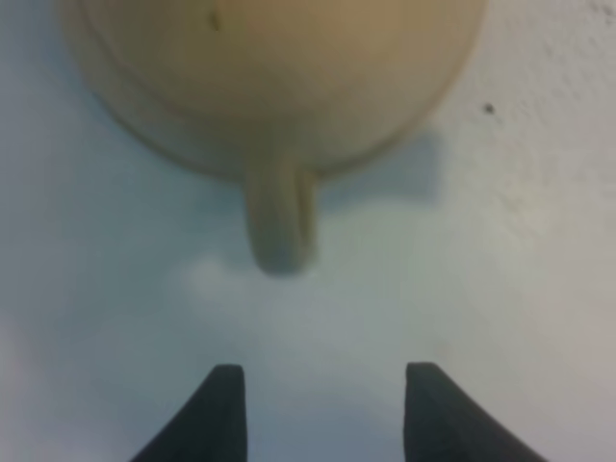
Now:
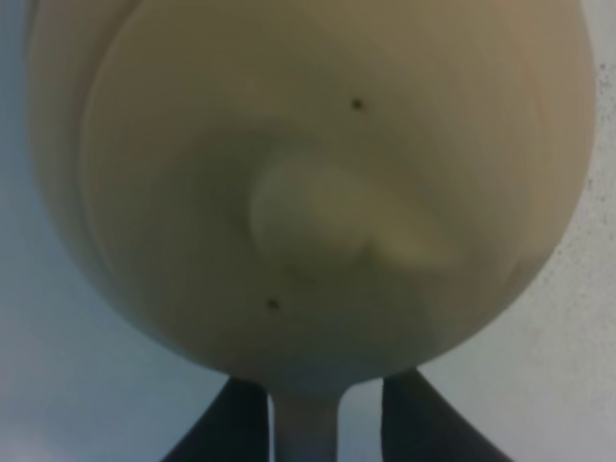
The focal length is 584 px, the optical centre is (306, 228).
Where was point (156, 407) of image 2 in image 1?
[172, 304]
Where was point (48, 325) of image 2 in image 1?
[74, 225]
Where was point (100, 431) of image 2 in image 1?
[123, 333]
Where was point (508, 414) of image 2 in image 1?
[499, 292]
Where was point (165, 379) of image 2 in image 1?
[178, 275]
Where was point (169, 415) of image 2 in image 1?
[184, 312]
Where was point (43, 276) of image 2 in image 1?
[69, 175]
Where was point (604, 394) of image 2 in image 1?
[592, 265]
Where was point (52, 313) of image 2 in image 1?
[77, 212]
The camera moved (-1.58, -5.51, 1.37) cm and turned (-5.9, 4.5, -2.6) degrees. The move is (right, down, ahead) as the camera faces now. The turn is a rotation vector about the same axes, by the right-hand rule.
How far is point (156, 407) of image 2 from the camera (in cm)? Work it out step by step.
In image 1: (172, 304)
Lens distortion: small
Without the rotation = (172, 304) rotated by (5.9, -4.5, 2.6) degrees = (122, 237)
Shift in y = 237 - 407 = -170 px
Pixels from centre = 237 - 228 = 9 px
Depth = (focal length × move down - pixels from centre × move ahead) / shift = (584 × (-5.51) - 9 × 1.37) / (-170) = (-3217.84 - 12.33) / (-170) = -3230.17 / (-170) = 19.0 cm
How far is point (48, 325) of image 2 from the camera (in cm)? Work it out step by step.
In image 1: (74, 225)
Lens distortion: small
Without the rotation = (74, 225) rotated by (5.9, -4.5, 2.6) degrees = (19, 151)
Shift in y = 151 - 325 = -174 px
Pixels from centre = 151 - 228 = -77 px
Depth = (focal length × move down - pixels from centre × move ahead) / shift = (584 × (-5.51) - (-77) × 1.37) / (-174) = (-3217.84 - (-105.49)) / (-174) = -3112.35 / (-174) = 17.9 cm
